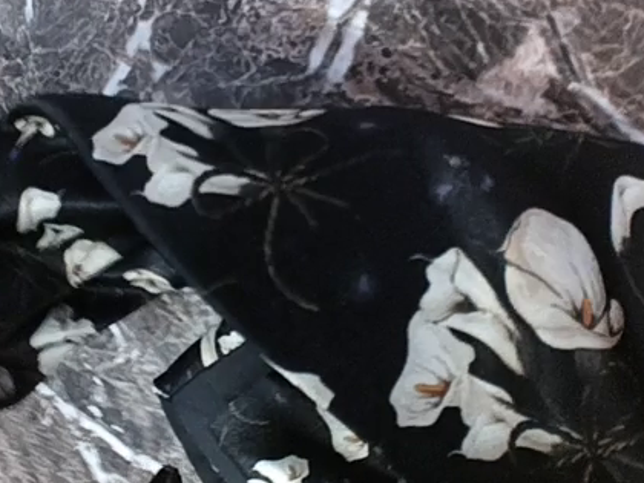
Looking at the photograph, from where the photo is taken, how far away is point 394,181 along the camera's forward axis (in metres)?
0.082

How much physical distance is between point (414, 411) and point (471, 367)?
12mm

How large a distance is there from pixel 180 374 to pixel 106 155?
5.8cm

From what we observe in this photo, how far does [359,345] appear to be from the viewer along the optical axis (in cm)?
8.3

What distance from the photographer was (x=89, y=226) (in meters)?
0.094

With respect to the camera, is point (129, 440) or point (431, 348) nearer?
point (431, 348)

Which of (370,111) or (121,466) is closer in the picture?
(370,111)

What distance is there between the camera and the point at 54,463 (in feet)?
0.544

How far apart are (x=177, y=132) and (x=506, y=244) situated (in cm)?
5.7

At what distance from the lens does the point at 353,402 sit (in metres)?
0.084

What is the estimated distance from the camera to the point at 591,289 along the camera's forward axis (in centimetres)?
7.2

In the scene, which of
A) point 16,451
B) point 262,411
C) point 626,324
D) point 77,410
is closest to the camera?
point 626,324

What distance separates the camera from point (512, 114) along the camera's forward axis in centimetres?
8.5

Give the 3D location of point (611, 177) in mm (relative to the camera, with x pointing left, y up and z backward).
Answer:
(-46, 10, -74)

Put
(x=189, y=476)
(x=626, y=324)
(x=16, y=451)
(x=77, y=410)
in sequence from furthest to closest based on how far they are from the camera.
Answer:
(x=16, y=451) → (x=77, y=410) → (x=189, y=476) → (x=626, y=324)

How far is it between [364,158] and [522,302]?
3.4 cm

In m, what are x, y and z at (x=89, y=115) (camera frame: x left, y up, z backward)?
(0.041, 0.022, -0.084)

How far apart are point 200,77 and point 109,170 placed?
0.041m

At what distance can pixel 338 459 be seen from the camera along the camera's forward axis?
101mm

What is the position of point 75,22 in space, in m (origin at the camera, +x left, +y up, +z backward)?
(0.071, 0.064, -0.132)

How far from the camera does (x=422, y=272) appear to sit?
0.081 meters

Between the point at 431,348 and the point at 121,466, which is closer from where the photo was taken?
the point at 431,348

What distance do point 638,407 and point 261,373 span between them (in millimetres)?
73
